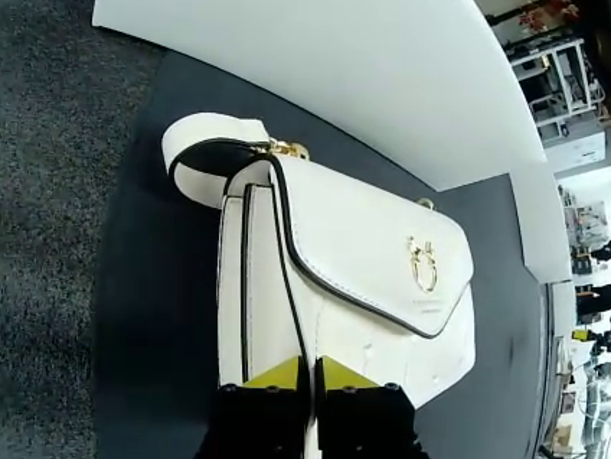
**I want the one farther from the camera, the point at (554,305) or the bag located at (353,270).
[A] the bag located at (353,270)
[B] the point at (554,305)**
B

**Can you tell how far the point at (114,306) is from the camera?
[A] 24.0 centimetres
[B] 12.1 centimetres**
B

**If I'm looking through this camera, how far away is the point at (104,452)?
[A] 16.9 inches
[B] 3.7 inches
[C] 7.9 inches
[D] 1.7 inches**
B

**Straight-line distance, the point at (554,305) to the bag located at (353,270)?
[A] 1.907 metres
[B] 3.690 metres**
A

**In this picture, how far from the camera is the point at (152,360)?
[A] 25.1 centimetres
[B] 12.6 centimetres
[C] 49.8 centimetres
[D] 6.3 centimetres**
B

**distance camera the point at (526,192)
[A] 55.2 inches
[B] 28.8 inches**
B

